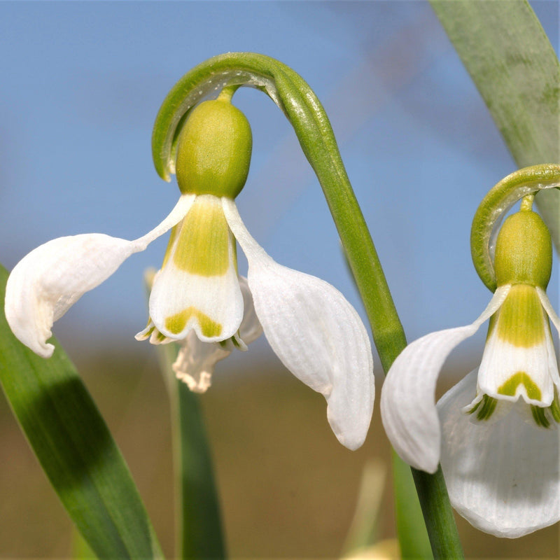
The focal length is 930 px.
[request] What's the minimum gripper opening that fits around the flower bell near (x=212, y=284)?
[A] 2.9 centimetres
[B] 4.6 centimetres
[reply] [A]
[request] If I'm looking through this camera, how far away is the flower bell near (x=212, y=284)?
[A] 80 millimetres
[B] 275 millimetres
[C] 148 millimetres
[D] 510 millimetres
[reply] [A]
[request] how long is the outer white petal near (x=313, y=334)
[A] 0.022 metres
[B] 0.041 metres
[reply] [A]
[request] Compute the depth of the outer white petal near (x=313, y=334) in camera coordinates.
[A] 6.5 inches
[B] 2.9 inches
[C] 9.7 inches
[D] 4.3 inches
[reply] [B]
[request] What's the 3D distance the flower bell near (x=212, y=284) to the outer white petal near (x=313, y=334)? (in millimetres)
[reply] 11 millimetres
